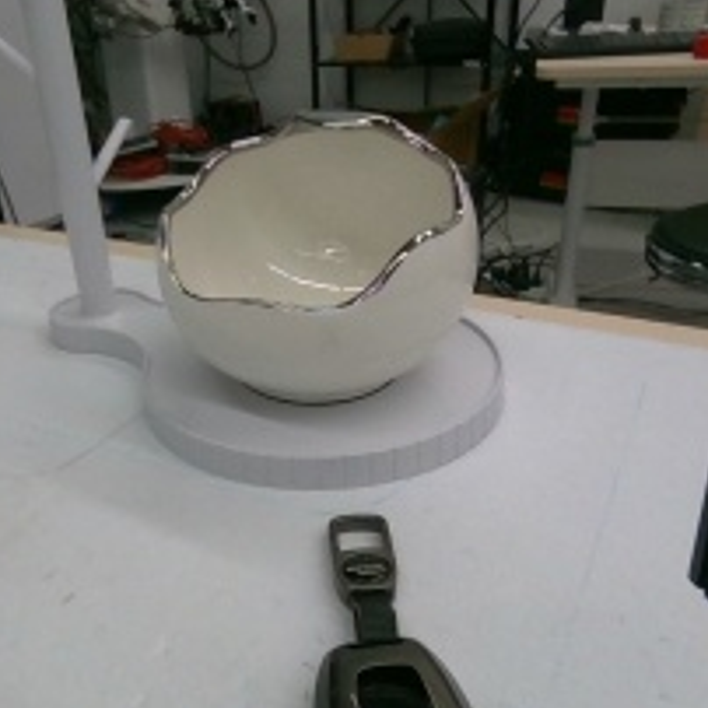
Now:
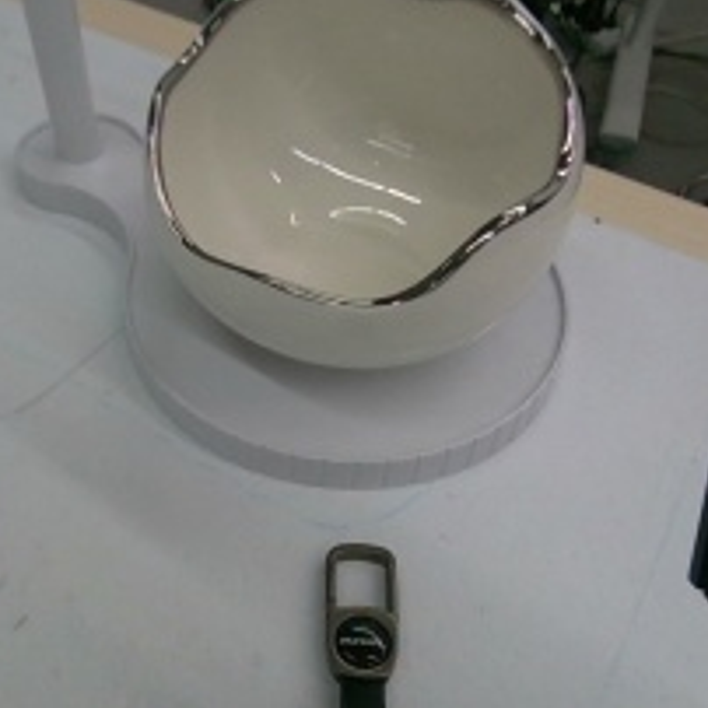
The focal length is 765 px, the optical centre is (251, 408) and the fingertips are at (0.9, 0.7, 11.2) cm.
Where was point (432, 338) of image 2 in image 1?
[388, 350]
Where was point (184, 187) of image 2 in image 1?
[187, 272]
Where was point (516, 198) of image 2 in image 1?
[424, 228]
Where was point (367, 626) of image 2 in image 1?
[370, 558]
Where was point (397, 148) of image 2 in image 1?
[337, 255]
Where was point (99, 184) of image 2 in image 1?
[118, 323]
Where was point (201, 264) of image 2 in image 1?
[204, 308]
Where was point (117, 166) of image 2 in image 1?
[132, 314]
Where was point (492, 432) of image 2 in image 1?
[454, 429]
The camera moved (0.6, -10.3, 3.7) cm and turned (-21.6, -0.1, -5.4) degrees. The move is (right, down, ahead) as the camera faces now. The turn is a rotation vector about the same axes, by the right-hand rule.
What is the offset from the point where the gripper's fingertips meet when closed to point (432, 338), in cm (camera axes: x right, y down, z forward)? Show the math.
In image 1: (388, 350)
Lens distortion: small
Without the rotation = (388, 350) rotated by (21.6, 0.1, 5.4) degrees = (424, 52)
Parallax in y = 52 - 338 = -286 px
Pixels from centre = 52 - 408 = -356 px
Depth = (focal length * move down - pixels from centre * move ahead) / parallax = (765 * (-10.3) - (-356) * 3.7) / (-286) = (-7879.5 - (-1317.2)) / (-286) = -6562.3 / (-286) = 22.9 cm
Right of the camera = (x - centre x) * depth / focal length = (432 - 251) * 22.9 / 765 = 5.4 cm
Down from the camera = (y - centre y) * depth / focal length = (338 - 408) * 22.9 / 765 = -2.1 cm
From the fingertips = (right, down, depth) - fingertips = (5.4, -2.1, 22.9) - (0.9, 0.7, 11.2) = (4.5, -2.8, 11.7) cm
Between the fingers? no
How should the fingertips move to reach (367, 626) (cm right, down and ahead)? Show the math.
In image 1: (370, 558)
Lens distortion: small
Without the rotation = (370, 558) rotated by (21.6, 0.1, 5.4) degrees = (370, 277)
Parallax in y = 277 - 626 = -349 px
Pixels from centre = 277 - 408 = -131 px
Depth = (focal length * move down - pixels from centre * move ahead) / parallax = (765 * (-10.3) - (-131) * 3.7) / (-349) = (-7879.5 - (-484.7)) / (-349) = -7394.8 / (-349) = 21.2 cm
Right of the camera = (x - centre x) * depth / focal length = (367 - 251) * 21.2 / 765 = 3.2 cm
Down from the camera = (y - centre y) * depth / focal length = (626 - 408) * 21.2 / 765 = 6.0 cm
From the fingertips = (right, down, depth) - fingertips = (3.2, 6.0, 21.2) - (0.9, 0.7, 11.2) = (2.3, 5.3, 10.0) cm
Between the fingers? no
